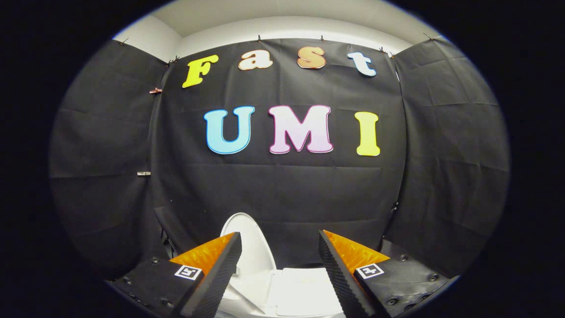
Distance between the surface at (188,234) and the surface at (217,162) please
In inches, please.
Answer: about 31.3 in
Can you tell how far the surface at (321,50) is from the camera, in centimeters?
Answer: about 81.5 cm
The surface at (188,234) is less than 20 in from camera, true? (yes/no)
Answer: no
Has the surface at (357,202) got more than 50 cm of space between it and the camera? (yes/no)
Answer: yes
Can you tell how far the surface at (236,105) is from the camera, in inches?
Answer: about 34.6 in
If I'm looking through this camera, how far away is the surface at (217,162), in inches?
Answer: about 35.9 in
